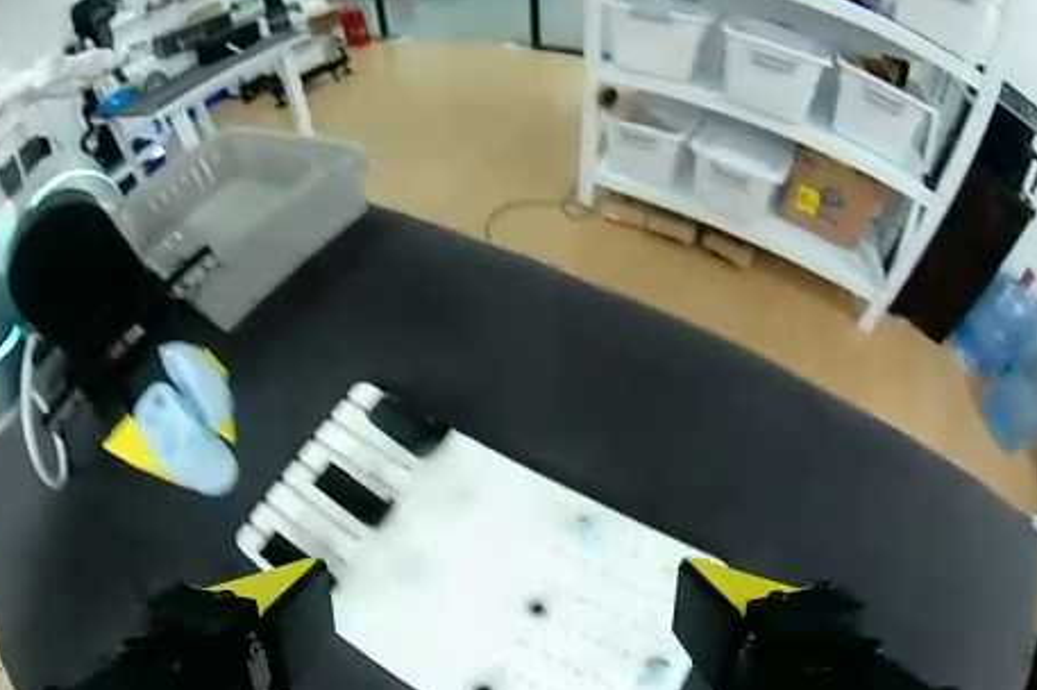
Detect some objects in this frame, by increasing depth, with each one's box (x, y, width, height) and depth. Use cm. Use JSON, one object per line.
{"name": "gray plastic bin", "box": [127, 129, 241, 202], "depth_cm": 53.0}
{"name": "white storage box", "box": [724, 18, 109, 105], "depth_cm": 90.2}
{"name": "white storage shelf", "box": [599, 61, 334, 143], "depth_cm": 109.0}
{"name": "brown cardboard box", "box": [783, 148, 104, 99], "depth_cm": 122.8}
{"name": "white storage box", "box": [690, 123, 104, 99], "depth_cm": 123.1}
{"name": "white storage shelf", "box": [595, 161, 290, 139], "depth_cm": 127.4}
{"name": "white storage box", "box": [604, 95, 95, 93], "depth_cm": 135.2}
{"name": "red fire extinguisher", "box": [340, 5, 32, 43], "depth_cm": 309.2}

